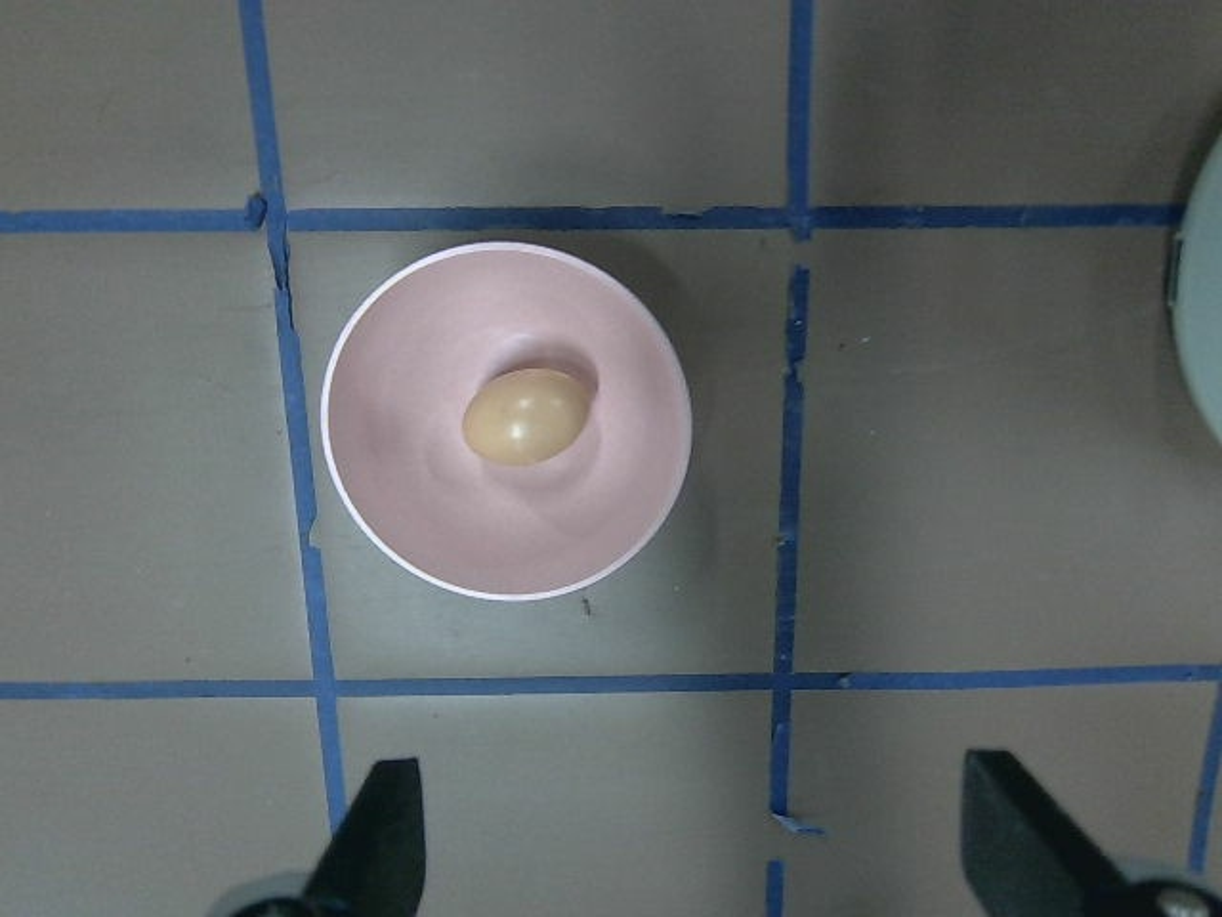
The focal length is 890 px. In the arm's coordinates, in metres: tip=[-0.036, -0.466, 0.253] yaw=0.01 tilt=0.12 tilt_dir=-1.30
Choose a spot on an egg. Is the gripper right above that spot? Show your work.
Egg: pixel (527, 415)
Going straight down, the gripper lands at: (629, 466)
Gap right in the image ~ -0.044 m
Gap up in the image ~ 0.026 m
Image right, in the arm's axes = (cos(yaw), sin(yaw)) = (cos(0.01), sin(0.01)) = (1.000, 0.010)
Image up, in the arm's axes = (-sin(yaw), cos(yaw)) = (-0.010, 1.000)
Move = gap right * image right + gap up * image up = -0.044 * (1.000, 0.010) + 0.026 * (-0.010, 1.000) = (-0.044, 0.026) m
Goal = tip + move = (-0.036, -0.466) + (-0.044, 0.026) = (-0.080, -0.440) m
Distance to move = sqrt((-0.044)**2 + 0.026**2) = 0.051 m
Lined up (within 0.02 m)? 0.051 >= 0.02, so no
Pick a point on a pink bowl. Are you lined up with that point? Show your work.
Pink bowl: pixel (472, 314)
Going straight down, the gripper lands at: (629, 466)
Gap right in the image ~ -0.068 m
Gap up in the image ~ 0.069 m
Image right, in the arm's axes = (cos(yaw), sin(yaw)) = (cos(0.01), sin(0.01)) = (1.000, 0.010)
Image up, in the arm's axes = (-sin(yaw), cos(yaw)) = (-0.010, 1.000)
Move = gap right * image right + gap up * image up = -0.068 * (1.000, 0.010) + 0.069 * (-0.010, 1.000) = (-0.069, 0.068) m
Goal = tip + move = (-0.036, -0.466) + (-0.069, 0.068) = (-0.105, -0.398) m
Distance to move = sqrt((-0.069)**2 + 0.068**2) = 0.097 m
Lined up (within 0.02 m)? 0.097 >= 0.02, so no
